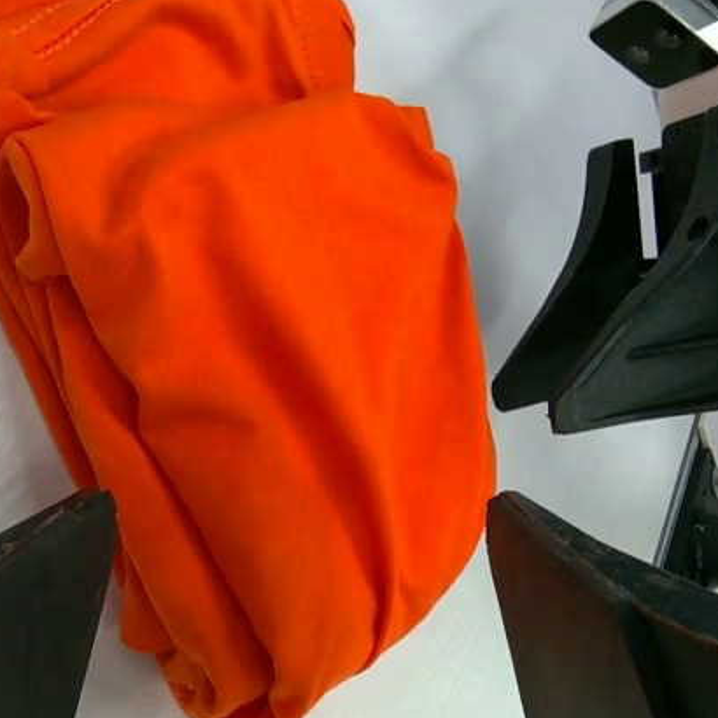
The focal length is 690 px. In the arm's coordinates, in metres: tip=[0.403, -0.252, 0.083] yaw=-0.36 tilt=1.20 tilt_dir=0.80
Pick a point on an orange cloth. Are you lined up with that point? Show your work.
Orange cloth: pixel (212, 235)
Where the gripper would land if lowered straight down: (213, 502)
Error right in the image ≈ -0.008 m
Error up in the image ≈ 0.064 m
Image right, in the arm's axes = (cos(yaw), sin(yaw)) = (cos(-0.36), sin(-0.36)) = (0.936, -0.352)
Image up, in the arm's axes = (-sin(yaw), cos(yaw)) = (0.352, 0.936)
Move = error right × image right + error up × image up = -0.008 × (0.936, -0.352) + 0.064 × (0.352, 0.936) = (0.015, 0.063) m
Target = tip + move = (0.403, -0.252) + (0.015, 0.063) = (0.418, -0.189) m
Distance to move = √(0.015² + 0.063²) = 0.065 m
Lined up (within 0.02 m)? 0.065 ≥ 0.02, so no
